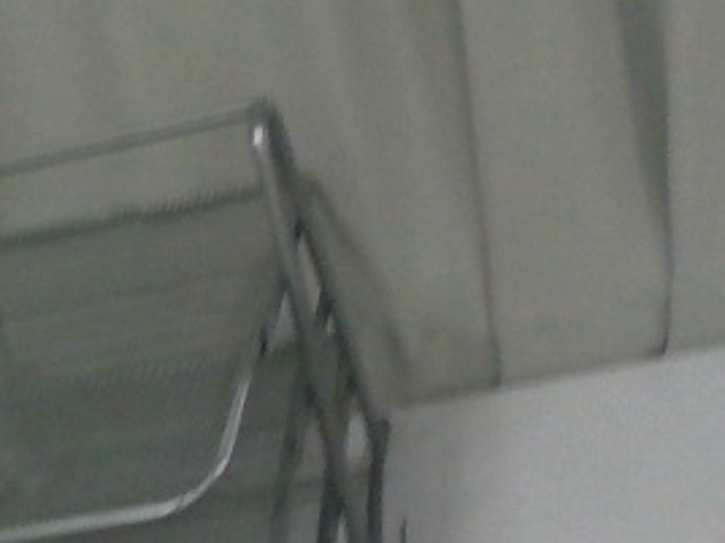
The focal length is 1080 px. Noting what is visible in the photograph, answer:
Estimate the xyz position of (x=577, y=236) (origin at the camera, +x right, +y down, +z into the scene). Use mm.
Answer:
(133, -21, 678)

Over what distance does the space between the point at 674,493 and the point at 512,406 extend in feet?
0.466

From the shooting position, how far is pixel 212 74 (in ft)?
2.094

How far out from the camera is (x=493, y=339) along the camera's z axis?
2.328ft

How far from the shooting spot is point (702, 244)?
2.234ft

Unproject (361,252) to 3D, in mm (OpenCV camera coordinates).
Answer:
(-1, -11, 683)

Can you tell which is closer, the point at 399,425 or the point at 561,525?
the point at 561,525

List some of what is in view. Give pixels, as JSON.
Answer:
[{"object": "rack", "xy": [74, 411]}]

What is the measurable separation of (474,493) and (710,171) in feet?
0.787

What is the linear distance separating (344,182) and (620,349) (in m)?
0.216

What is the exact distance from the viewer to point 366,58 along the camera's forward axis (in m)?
0.635

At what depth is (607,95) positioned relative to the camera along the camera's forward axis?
0.647 m

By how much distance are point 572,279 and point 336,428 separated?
9.35 inches

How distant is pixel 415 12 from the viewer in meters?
0.631

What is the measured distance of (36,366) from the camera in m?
0.705

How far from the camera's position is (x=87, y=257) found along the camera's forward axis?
678 mm
